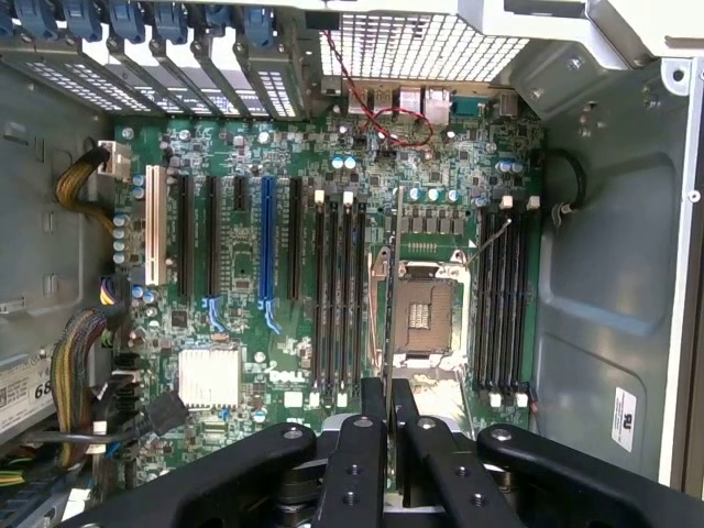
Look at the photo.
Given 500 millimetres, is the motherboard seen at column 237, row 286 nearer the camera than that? Yes
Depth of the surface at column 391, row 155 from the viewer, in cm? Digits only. 31.6
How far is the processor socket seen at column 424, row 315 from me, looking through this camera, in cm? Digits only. 33.1
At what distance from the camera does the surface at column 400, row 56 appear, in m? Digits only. 0.249
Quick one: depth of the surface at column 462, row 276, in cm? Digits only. 33.0
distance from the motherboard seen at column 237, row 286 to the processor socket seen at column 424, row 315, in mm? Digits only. 144
